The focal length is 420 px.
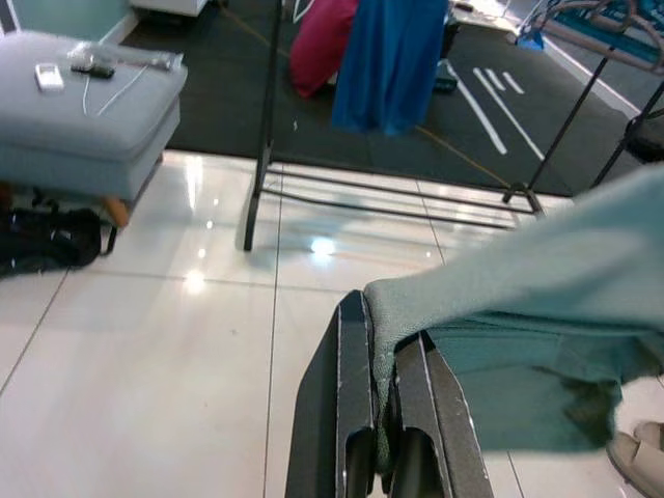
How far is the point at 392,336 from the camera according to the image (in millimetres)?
82

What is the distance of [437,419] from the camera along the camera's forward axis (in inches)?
2.70

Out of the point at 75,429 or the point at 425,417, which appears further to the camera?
the point at 75,429

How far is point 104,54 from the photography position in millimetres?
1171

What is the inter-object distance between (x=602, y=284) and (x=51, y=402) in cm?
99.1

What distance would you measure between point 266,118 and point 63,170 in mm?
498

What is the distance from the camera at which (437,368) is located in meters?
0.08

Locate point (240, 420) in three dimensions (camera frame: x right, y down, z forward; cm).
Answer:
(-19.6, 35.8, 86.9)

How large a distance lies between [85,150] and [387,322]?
1056 millimetres

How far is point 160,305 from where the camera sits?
1.02m

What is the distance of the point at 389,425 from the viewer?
2.81 inches

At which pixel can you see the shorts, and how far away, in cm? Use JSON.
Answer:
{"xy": [499, 301], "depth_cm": 9.9}

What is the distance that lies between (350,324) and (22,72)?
1282 millimetres

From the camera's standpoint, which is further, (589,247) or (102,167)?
(102,167)

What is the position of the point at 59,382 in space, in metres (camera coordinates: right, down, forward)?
(-0.558, 0.273, 0.849)

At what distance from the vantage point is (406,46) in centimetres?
100.4

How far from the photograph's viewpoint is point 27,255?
0.98 meters

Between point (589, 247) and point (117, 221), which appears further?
point (117, 221)
